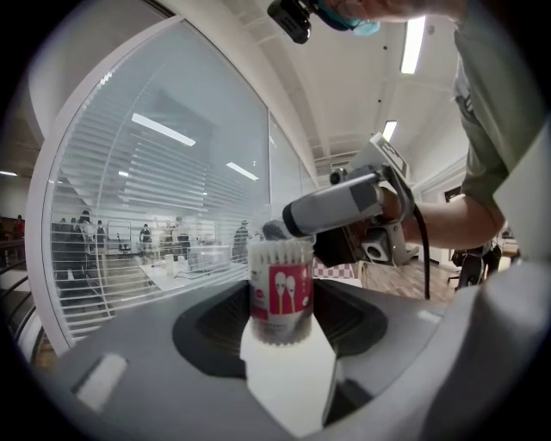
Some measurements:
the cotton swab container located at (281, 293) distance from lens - 0.086 m
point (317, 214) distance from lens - 0.076 m
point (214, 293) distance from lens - 0.076 m
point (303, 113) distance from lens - 2.087 m
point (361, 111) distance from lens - 1.792 m
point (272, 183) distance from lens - 1.009 m
